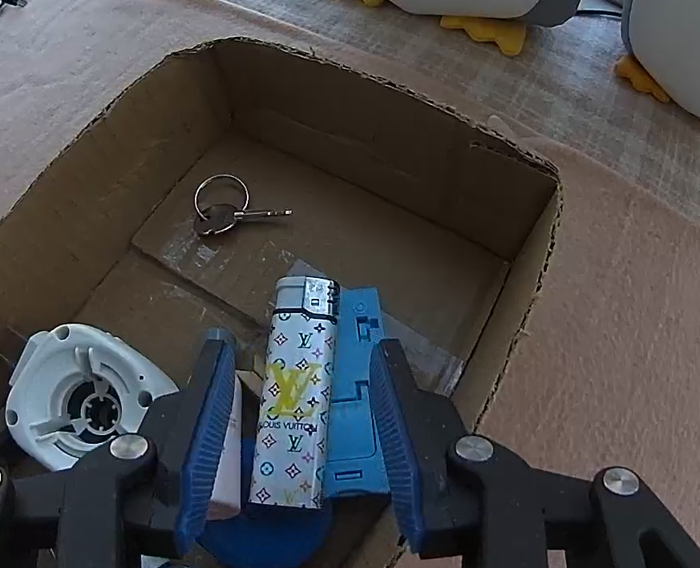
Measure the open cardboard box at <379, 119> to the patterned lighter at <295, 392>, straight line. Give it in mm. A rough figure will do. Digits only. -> 107
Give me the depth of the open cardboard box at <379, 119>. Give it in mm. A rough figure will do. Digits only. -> 186
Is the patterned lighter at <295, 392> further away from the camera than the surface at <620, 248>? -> No
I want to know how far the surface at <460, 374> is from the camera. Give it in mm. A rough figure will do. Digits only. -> 185
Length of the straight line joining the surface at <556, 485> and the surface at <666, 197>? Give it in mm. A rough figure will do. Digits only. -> 220
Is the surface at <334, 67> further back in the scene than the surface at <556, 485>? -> Yes
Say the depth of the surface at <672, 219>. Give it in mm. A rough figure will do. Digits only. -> 219
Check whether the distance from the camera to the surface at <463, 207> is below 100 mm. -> No
